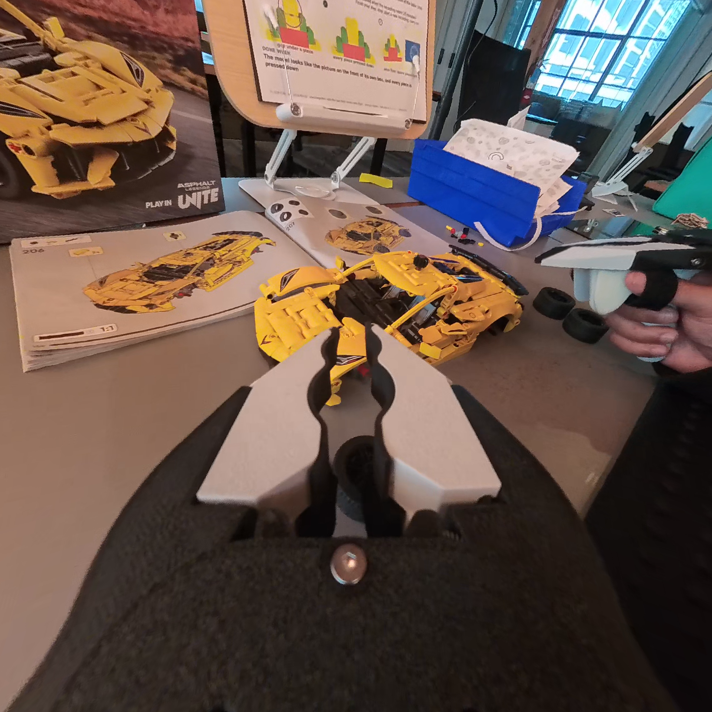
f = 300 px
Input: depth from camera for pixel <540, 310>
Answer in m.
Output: 0.39 m.
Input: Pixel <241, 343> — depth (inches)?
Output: 10 in.
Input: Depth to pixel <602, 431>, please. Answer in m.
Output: 0.26 m.
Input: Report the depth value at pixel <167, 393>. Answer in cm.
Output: 21 cm.
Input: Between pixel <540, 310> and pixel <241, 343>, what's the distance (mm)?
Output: 368 mm.
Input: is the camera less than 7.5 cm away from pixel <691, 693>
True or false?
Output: False.
